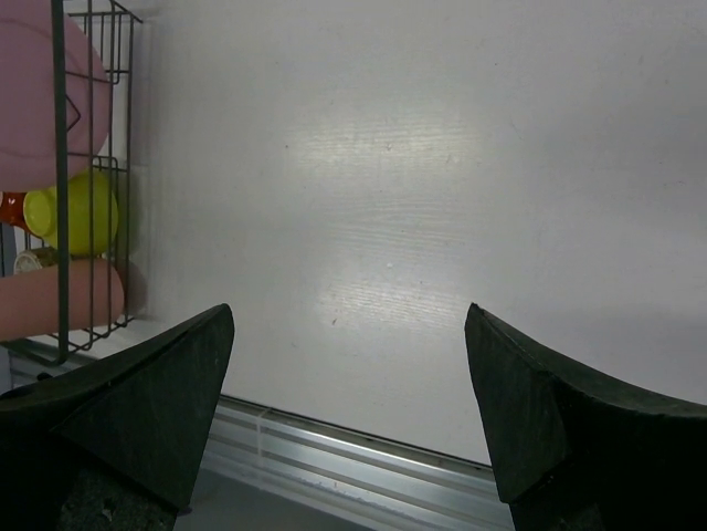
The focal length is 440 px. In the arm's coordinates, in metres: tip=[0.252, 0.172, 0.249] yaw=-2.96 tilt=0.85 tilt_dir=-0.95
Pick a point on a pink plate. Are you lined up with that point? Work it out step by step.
Pink plate: pixel (28, 152)
Going straight down, the gripper lands at: (484, 252)
Offset right in the image ~ -0.413 m
Offset up in the image ~ 0.092 m
Image right, in the arm's axes = (cos(yaw), sin(yaw)) = (cos(-2.96), sin(-2.96)) = (-0.984, -0.181)
Image up, in the arm's axes = (-sin(yaw), cos(yaw)) = (0.181, -0.984)
Move = offset right * image right + offset up * image up = -0.413 * (-0.984, -0.181) + 0.092 * (0.181, -0.984) = (0.423, -0.016) m
Target = tip + move = (0.252, 0.172) + (0.423, -0.016) = (0.675, 0.156) m
Distance to move = sqrt(0.423**2 + (-0.016)**2) = 0.423 m
Lined up (within 0.02 m)? 0.423 >= 0.02, so no
